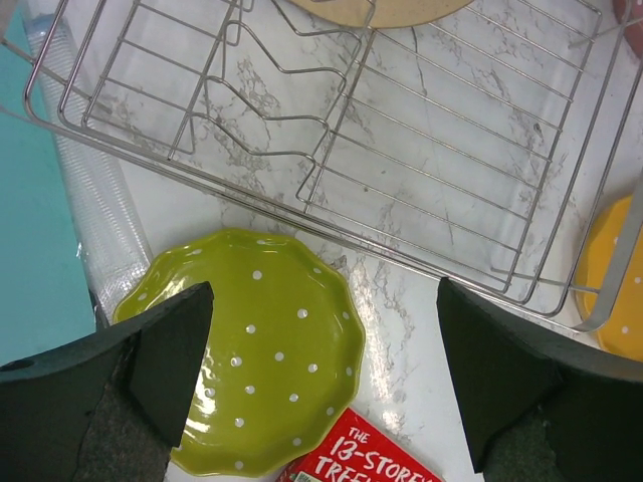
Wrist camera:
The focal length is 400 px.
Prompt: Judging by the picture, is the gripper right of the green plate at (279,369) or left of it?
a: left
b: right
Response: b

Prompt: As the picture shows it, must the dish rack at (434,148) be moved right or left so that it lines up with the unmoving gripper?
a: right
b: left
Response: b

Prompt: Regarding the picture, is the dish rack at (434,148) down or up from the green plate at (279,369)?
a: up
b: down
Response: a

